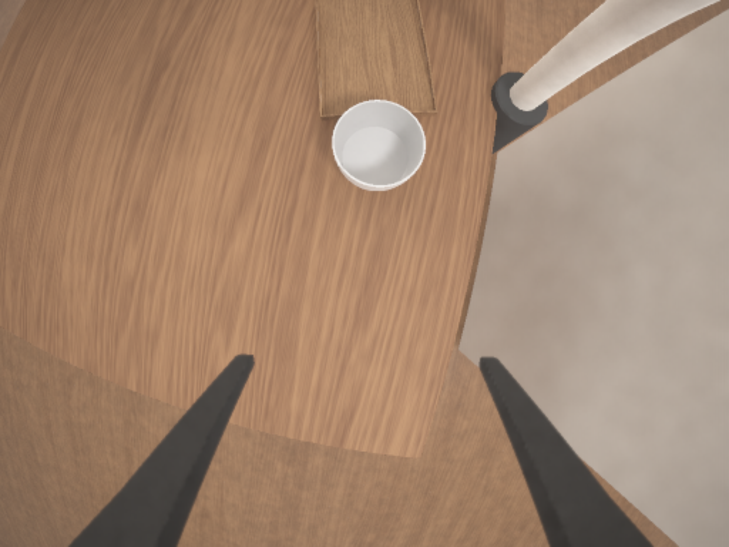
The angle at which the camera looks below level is 86°.
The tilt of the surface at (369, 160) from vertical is 90°.
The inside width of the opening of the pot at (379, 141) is 0.10 metres.
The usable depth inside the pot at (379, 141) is 0.07 metres.
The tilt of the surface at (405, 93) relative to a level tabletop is 0°.
